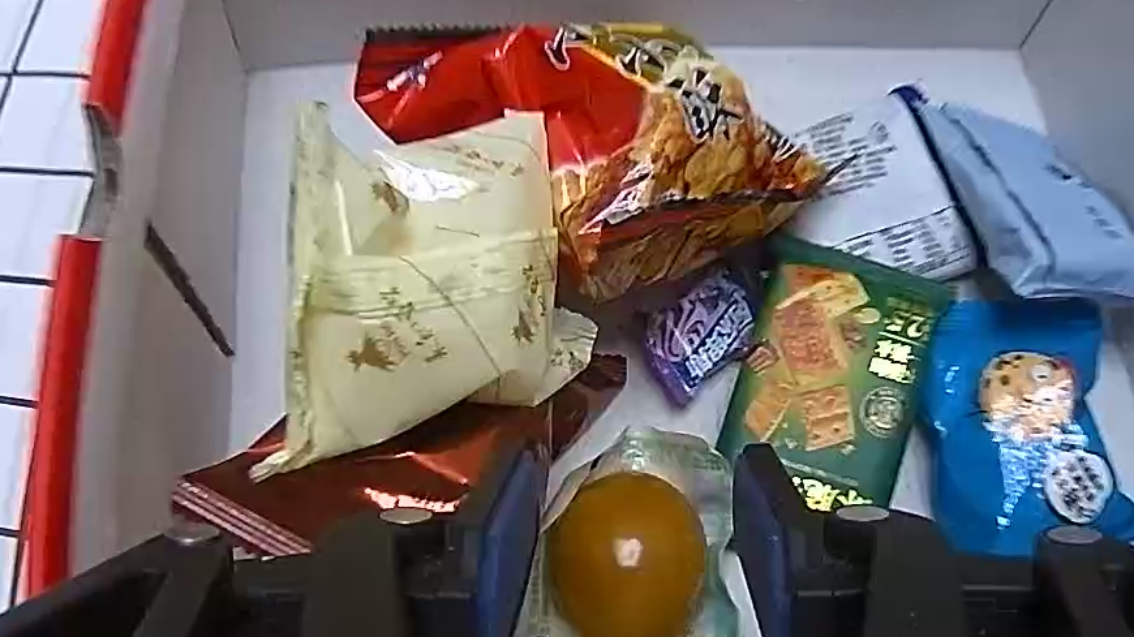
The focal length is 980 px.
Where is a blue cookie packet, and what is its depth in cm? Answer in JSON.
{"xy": [1052, 235], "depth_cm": 25.5}
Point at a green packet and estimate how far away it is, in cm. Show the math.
Position in the image: (828, 382)
Endpoints: (747, 355), (913, 405)
Span in pixels = sqrt((913 - 747)^2 + (405 - 355)^2) = 173 px
Real span: about 4.6 cm
Depth = focal length * real span / span in pixels = 980 * 4.6 / 173 = 26.1 cm
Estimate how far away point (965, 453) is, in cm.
24.4
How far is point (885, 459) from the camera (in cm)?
24.2
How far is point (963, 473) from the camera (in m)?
0.243
